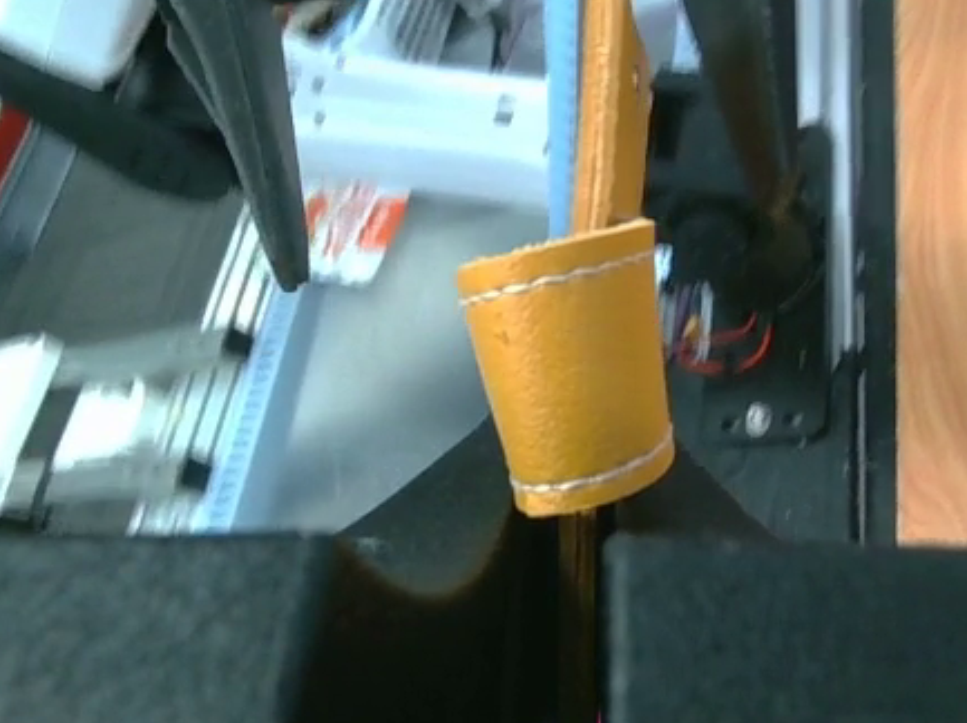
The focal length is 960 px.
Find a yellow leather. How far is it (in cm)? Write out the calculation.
Position in the image: (554, 297)
Endpoints: (551, 241), (616, 499)
Size in the image = sqrt((616 - 551)**2 + (499 - 241)**2) = 266 px
Actual size ~ 2.4 cm
Depth = focal length * actual size / size in the image = 960 * 2.4 / 266 = 8.7 cm
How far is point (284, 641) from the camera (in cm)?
3.3
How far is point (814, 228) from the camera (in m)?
0.536
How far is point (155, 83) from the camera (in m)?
0.446
